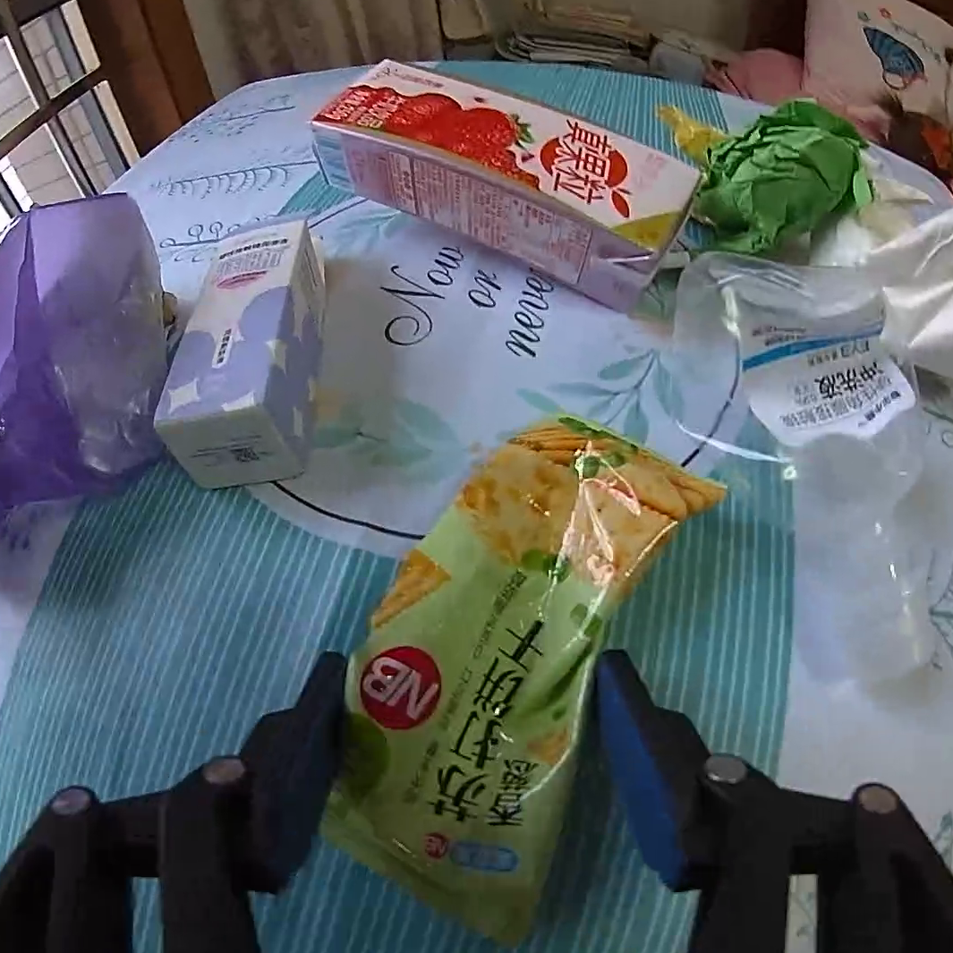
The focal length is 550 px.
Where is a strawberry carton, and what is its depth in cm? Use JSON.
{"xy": [506, 174], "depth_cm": 15.0}
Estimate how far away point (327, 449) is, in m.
0.16
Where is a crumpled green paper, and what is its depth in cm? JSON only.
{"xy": [784, 174], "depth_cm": 13.1}
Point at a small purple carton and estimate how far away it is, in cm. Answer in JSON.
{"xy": [251, 361], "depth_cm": 13.4}
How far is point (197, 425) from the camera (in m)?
0.13
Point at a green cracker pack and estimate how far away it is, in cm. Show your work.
Location: (515, 666)
Edge pixels: (377, 607), (585, 700)
Size in pixels = √((585 − 377)² + (700 − 607)²) = 228 px
Real size ≈ 4.7 cm
Distance = focal length × real size / size in pixels = 550 × 4.7 / 228 = 11.3 cm
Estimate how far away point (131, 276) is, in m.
0.15
